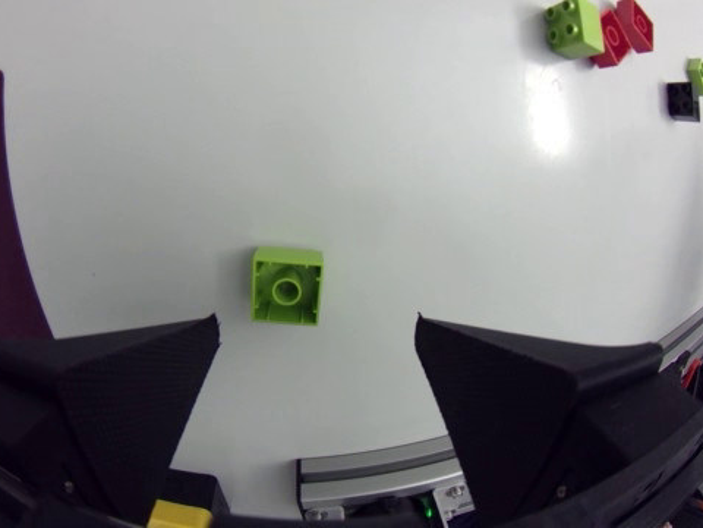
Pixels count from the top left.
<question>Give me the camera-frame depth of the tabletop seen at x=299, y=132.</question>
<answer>Approx. 15.4 cm.</answer>
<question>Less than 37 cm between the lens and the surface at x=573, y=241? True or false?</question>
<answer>True.</answer>
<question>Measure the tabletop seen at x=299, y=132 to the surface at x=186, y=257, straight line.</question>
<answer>Approx. 9.0 cm.</answer>
